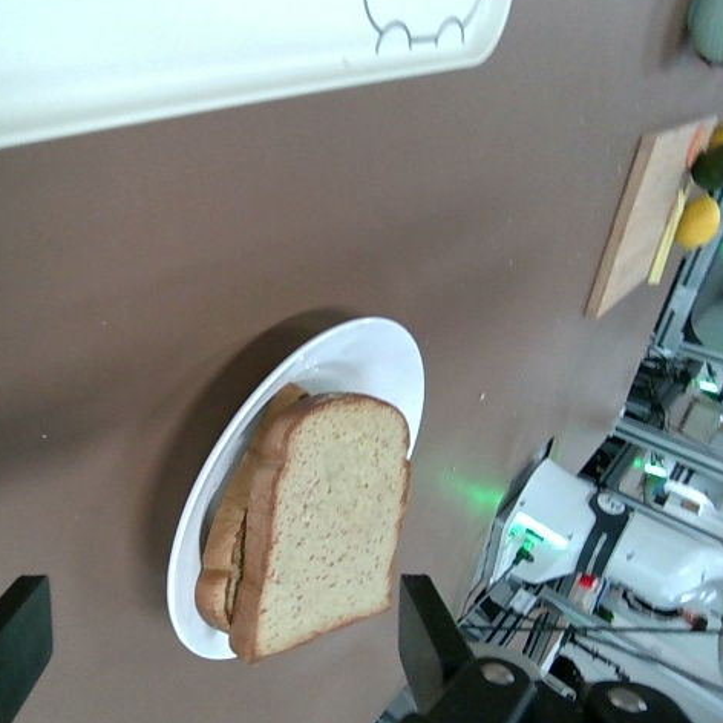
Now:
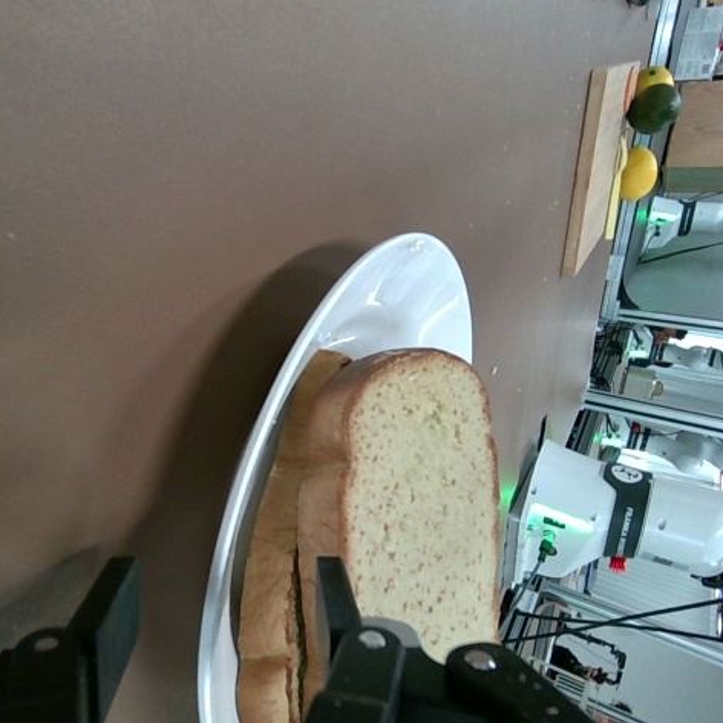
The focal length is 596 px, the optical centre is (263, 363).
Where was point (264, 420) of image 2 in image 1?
[228, 432]
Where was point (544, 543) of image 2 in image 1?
[522, 549]
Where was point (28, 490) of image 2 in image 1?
[93, 449]
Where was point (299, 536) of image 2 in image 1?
[249, 501]
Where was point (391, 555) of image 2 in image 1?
[306, 524]
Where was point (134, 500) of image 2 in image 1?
[150, 461]
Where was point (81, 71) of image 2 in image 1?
[152, 239]
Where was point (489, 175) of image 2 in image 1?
[486, 245]
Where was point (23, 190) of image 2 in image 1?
[113, 302]
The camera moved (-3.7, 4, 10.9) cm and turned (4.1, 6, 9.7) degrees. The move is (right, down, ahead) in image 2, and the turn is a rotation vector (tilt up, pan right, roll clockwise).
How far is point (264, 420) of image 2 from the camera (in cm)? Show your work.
In image 1: (228, 432)
Lens distortion: small
With the camera's turn undone = (228, 432) rotated by (-4.1, -6, -9.7) degrees = (180, 487)
Disparity in x = 180 - 264 = -84 px
Pixels from centre = 180 - 263 = -83 px
Depth = (focal length * move right - pixels from centre * move ahead) / disparity = (596 * (-3.7) - (-83) * 10.9) / (-84) = (-2205.2 - (-904.7)) / (-84) = -1300.5 / (-84) = 15.5 cm
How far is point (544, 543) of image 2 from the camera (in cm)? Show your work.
In image 1: (522, 549)
Lens distortion: small
With the camera's turn undone = (522, 549) rotated by (-4.1, -6, -9.7) degrees = (486, 547)
Disparity in x = 486 - 544 = -58 px
Pixels from centre = 486 - 263 = 223 px
Depth = (focal length * move right - pixels from centre * move ahead) / disparity = (596 * (-3.7) - 223 * 10.9) / (-58) = (-2205.2 - 2430.7) / (-58) = -4635.9 / (-58) = 79.9 cm
